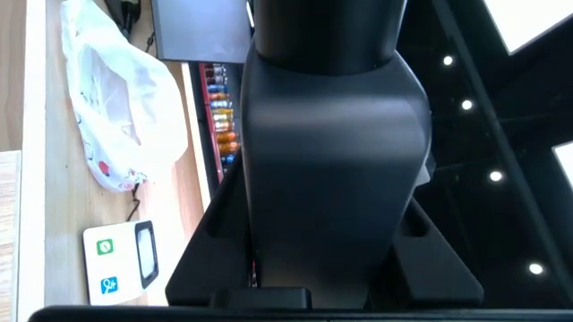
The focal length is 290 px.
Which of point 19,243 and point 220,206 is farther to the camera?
point 19,243

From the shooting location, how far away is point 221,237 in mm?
81

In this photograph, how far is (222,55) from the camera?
0.887m

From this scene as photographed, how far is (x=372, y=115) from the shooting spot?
56mm

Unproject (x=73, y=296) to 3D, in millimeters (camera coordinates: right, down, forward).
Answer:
(-237, 151, 328)

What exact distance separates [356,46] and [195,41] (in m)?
0.910

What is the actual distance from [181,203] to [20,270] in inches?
21.40

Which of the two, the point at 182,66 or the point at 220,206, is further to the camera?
the point at 182,66

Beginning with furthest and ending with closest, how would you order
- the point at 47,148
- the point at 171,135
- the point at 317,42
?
the point at 171,135
the point at 47,148
the point at 317,42

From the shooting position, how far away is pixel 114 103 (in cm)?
62.9

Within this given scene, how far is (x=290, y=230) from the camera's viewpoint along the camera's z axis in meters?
0.070

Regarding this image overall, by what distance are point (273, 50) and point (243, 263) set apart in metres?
0.051

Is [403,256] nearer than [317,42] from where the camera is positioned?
No

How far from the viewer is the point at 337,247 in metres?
0.074

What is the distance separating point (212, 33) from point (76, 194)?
25.81 inches

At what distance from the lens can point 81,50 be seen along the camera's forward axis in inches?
17.37

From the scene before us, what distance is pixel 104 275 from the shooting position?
1.164ft

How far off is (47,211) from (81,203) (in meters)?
0.086

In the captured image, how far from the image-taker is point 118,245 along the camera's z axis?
1.206ft

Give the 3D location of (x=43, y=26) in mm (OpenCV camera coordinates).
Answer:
(-286, -158, 347)

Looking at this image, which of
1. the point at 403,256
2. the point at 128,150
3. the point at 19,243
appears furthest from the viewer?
the point at 128,150

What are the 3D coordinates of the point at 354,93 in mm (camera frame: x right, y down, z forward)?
(13, -13, 56)
